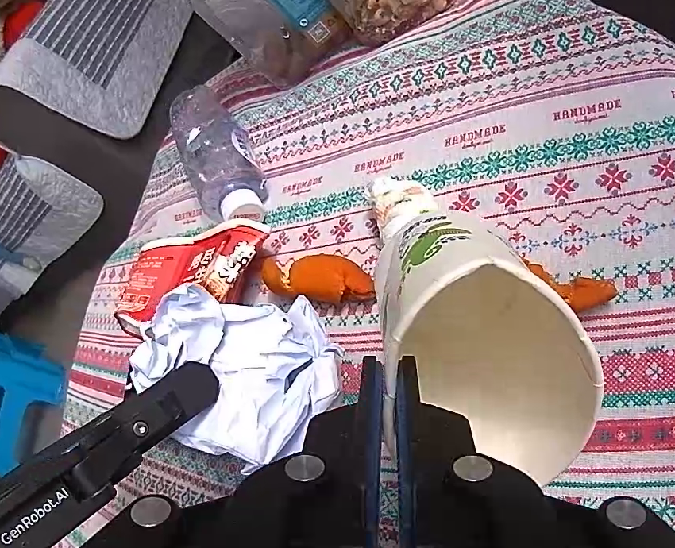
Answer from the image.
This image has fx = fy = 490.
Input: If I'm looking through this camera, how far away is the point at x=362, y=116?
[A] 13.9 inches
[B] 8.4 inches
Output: A
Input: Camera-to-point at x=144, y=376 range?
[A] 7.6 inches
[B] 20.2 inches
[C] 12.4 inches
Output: A
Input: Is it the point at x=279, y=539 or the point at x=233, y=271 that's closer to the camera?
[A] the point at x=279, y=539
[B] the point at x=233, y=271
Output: A
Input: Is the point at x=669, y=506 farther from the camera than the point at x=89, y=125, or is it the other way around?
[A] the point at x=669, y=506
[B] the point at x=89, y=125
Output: B
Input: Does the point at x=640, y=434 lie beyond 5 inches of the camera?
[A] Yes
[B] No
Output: A
